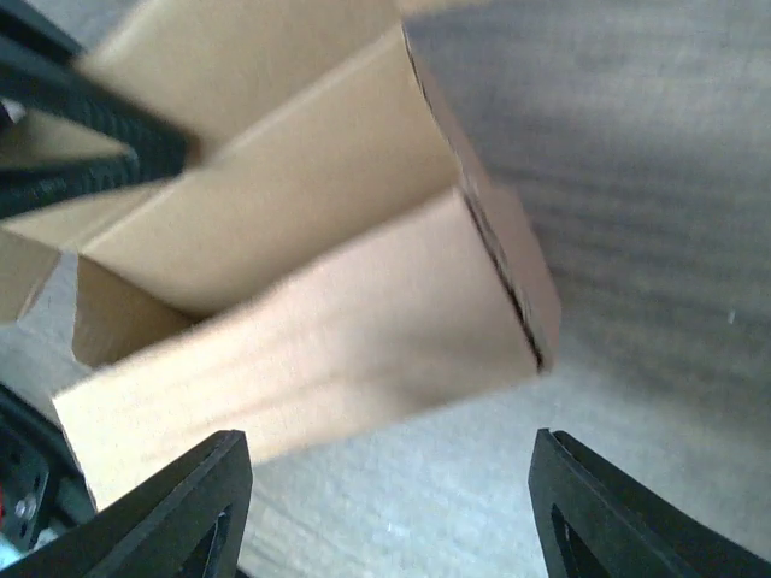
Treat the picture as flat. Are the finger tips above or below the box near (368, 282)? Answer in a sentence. The finger tips appear below the box near (368, 282) in the picture.
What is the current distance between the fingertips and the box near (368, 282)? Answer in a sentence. Measured at the fingertips, my distance to the box near (368, 282) is 1.8 in.
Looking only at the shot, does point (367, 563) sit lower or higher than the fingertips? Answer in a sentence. Point (367, 563) is lower in the shot.
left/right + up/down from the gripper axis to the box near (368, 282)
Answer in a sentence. The in-plane displacement from the gripper axis to the box near (368, 282) amounts to 0.2 in to the left and 0.8 in up.
